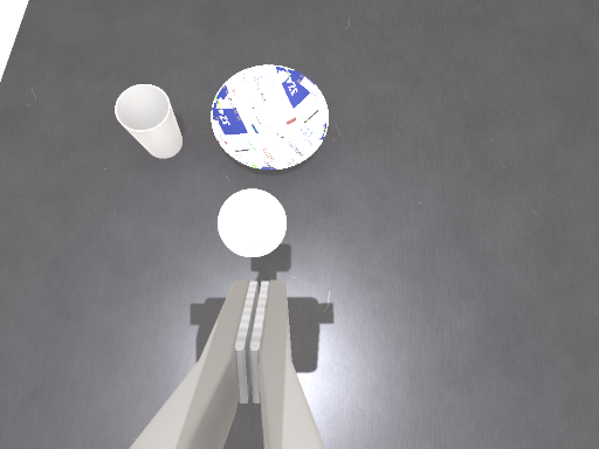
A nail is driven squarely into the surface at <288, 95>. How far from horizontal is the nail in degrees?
about 53 deg
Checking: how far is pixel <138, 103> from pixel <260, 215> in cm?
about 17.5 centimetres
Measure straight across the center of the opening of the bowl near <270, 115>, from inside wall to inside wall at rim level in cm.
about 12.2 centimetres
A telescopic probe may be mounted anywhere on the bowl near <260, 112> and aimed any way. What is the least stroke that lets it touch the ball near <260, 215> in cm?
about 2.4 centimetres
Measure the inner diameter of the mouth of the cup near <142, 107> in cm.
about 4.8 centimetres
